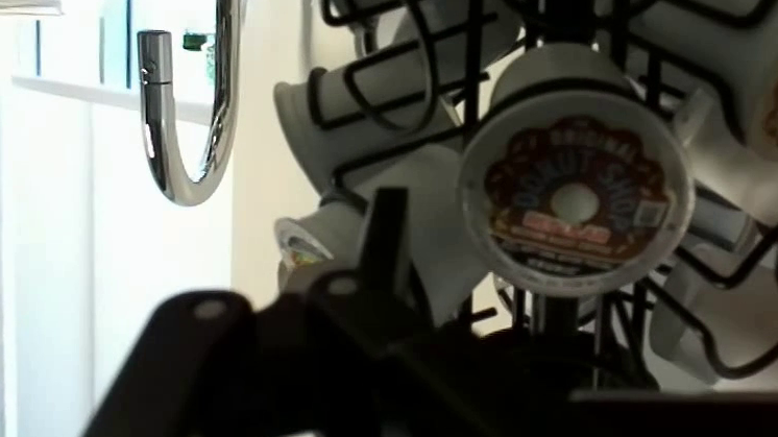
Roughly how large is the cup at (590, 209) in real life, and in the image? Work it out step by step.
Real size ≈ 5.0 cm
Endpoints: (492, 99), (647, 273)
Size in the image = √((647 − 492)² + (273 − 99)²) = 233 px
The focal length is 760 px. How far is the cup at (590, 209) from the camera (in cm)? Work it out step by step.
Depth = focal length × real size / size in the image = 760 × 5.0 / 233 = 16.3 cm
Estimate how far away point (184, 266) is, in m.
1.59
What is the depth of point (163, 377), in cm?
9.5
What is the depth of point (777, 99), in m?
0.17
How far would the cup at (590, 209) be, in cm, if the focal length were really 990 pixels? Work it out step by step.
Depth = focal length × real size / size in the image = 990 × 5.0 / 233 = 21.2 cm
